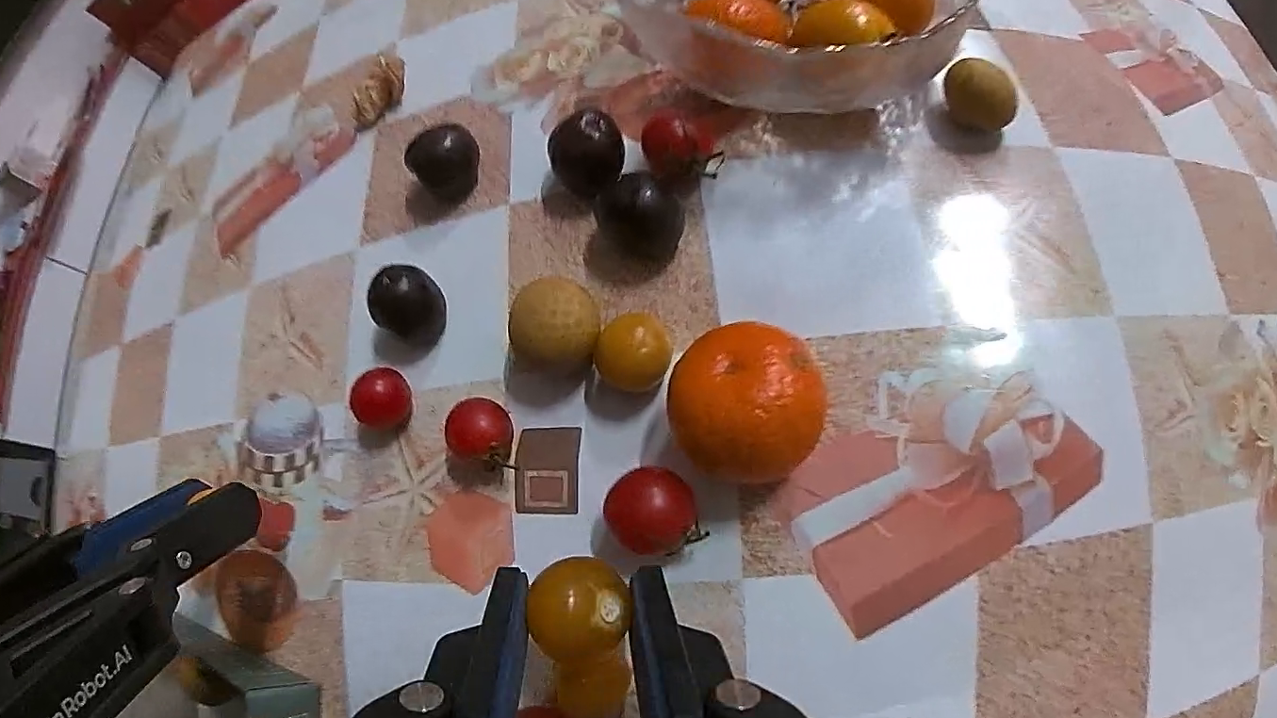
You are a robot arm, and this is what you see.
Question: Suppose the right side of the image were blacked out. Would the red tomato near (382, 395) be hidden?
Answer: no

Question: If this photo were printed as a transparency, would the red tomato near (382, 395) appear on the left or right when viewed face-up?
Answer: left

